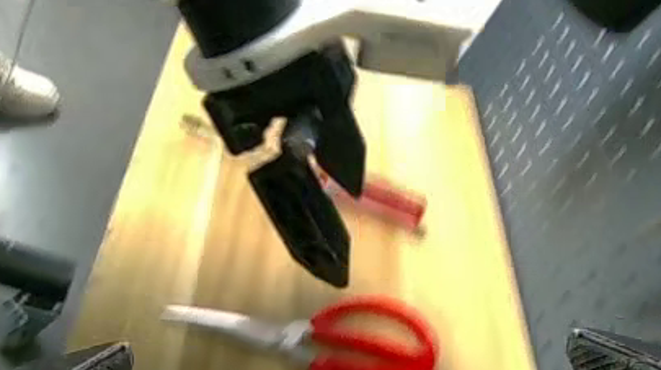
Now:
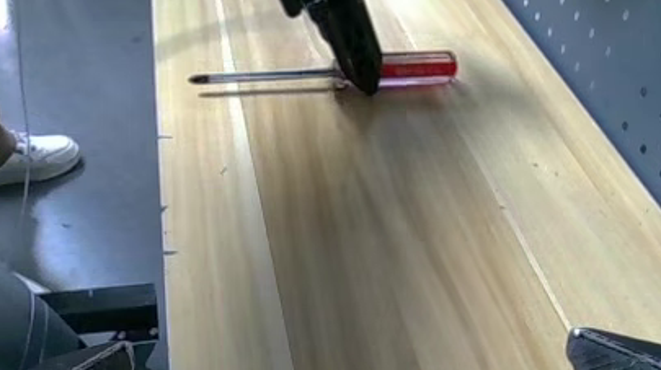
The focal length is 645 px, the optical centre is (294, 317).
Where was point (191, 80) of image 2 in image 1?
[185, 117]
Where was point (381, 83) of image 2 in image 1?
[352, 193]
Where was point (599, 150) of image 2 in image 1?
[512, 330]
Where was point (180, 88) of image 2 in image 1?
[171, 120]
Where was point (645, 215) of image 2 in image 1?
out of view
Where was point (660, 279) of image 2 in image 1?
out of view
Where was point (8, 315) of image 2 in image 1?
out of view
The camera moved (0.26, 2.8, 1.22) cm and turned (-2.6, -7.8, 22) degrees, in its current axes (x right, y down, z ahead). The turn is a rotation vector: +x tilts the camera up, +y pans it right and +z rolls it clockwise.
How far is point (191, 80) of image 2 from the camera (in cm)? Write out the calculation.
In image 1: (185, 117)
Lens distortion: small
Corrected for the turn = (185, 117) rotated by (2.6, 7.8, -22) degrees = (199, 129)
Shift in y = 129 - 80 = 49 px
Pixels from centre = 129 - 317 = -188 px
Depth = (focal length * move down - pixels from centre * move ahead) / shift = (645 * 2.8 - (-188) * 1.22) / 49 = (1806 - (-229.36)) / 49 = 2035.36 / 49 = 41.5 cm
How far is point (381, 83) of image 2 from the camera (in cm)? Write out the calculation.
In image 1: (352, 193)
Lens distortion: small
Corrected for the turn = (352, 193) rotated by (2.6, 7.8, -22) degrees = (383, 131)
Shift in y = 131 - 83 = 48 px
Pixels from centre = 131 - 317 = -186 px
Depth = (focal length * move down - pixels from centre * move ahead) / shift = (645 * 2.8 - (-186) * 1.22) / 48 = (1806 - (-226.92)) / 48 = 2032.92 / 48 = 42.4 cm
